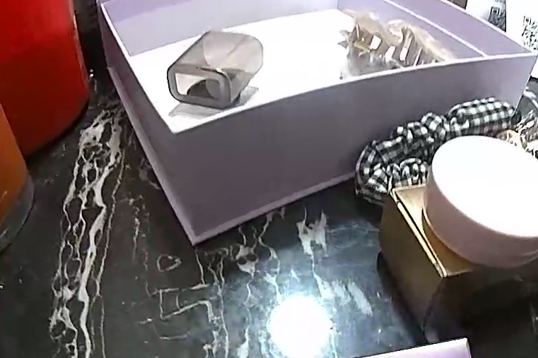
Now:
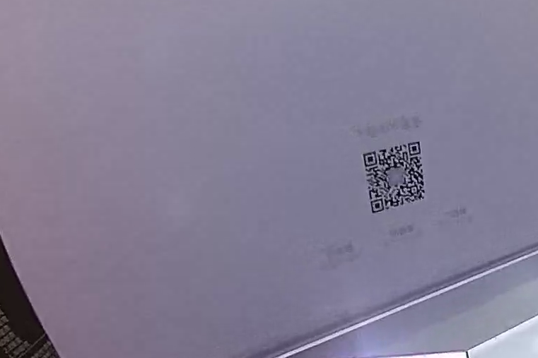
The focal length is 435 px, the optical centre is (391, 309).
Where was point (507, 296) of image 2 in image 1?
out of view
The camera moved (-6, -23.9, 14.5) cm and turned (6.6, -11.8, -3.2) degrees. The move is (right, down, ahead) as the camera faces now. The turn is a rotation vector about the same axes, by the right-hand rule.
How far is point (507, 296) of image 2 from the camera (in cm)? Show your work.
In image 1: out of view, so can't triangulate
Depth ~ 18.1 cm
